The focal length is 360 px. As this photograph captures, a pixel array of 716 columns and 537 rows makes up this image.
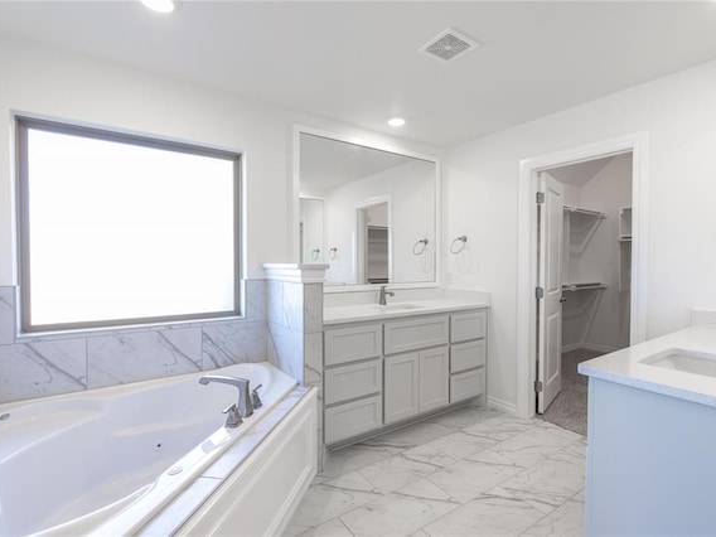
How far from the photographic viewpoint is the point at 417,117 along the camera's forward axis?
2782 millimetres

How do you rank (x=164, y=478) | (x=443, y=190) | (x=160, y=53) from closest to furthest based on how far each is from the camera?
(x=164, y=478)
(x=160, y=53)
(x=443, y=190)

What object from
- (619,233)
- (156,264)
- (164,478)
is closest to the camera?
(164,478)

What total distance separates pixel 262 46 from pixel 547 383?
3.14 m

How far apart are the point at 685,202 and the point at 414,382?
203 cm

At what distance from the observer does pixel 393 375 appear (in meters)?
2.58

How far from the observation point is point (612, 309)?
4567 mm

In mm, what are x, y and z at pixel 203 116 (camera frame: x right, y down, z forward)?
(-986, -976, 2379)

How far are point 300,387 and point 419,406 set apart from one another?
106 centimetres

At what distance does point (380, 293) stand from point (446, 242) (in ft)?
2.97

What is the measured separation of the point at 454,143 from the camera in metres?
3.39

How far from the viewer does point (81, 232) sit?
2155mm

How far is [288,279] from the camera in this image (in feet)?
7.34

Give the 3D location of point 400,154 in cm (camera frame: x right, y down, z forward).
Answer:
(39, -103, 326)

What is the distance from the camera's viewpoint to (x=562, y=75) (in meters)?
2.10

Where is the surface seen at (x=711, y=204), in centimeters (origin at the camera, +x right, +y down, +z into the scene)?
(195, -35, 191)

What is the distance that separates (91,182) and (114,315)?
793mm

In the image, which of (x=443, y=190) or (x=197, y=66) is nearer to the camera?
(x=197, y=66)

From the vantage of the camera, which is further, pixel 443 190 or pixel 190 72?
pixel 443 190

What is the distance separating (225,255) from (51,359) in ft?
3.56

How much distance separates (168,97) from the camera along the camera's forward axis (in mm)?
2268

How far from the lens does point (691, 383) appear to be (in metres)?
1.08

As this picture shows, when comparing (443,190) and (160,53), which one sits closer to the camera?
(160,53)
